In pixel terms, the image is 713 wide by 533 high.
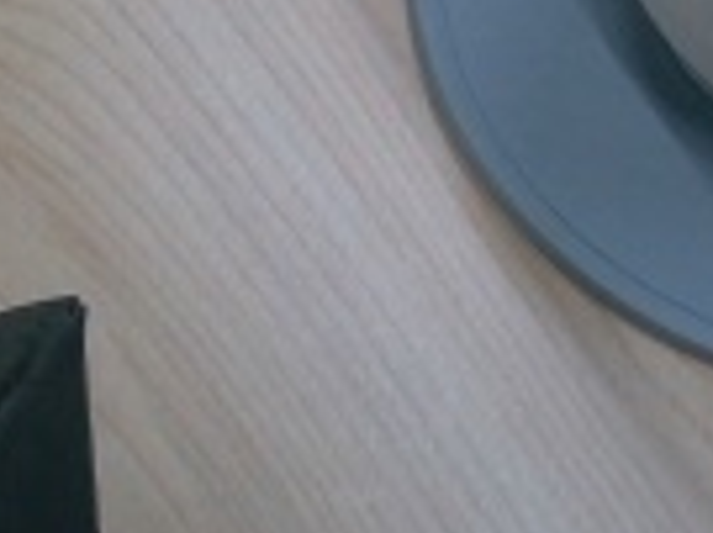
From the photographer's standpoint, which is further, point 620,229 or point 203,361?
point 620,229

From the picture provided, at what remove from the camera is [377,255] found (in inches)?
7.95

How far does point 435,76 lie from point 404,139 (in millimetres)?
14

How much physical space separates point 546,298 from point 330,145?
4.8cm

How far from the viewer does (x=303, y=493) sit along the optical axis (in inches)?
7.14

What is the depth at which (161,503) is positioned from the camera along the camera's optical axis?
176 mm

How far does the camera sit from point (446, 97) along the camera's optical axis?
215 mm

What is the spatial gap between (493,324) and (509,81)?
49mm

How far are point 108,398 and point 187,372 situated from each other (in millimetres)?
13

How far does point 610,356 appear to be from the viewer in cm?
20.4

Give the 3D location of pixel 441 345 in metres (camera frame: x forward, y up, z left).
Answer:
(0.198, -0.014, -0.015)

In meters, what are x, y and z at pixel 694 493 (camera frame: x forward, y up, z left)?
(0.197, -0.039, -0.059)

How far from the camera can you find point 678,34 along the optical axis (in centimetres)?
19.5

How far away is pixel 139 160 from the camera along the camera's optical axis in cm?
19.9

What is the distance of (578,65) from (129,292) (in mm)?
98

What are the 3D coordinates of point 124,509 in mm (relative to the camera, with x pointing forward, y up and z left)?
(174, -37, 35)

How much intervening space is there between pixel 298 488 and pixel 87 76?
3.21 inches

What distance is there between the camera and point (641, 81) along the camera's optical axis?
0.743 ft

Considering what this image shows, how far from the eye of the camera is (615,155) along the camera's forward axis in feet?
0.712
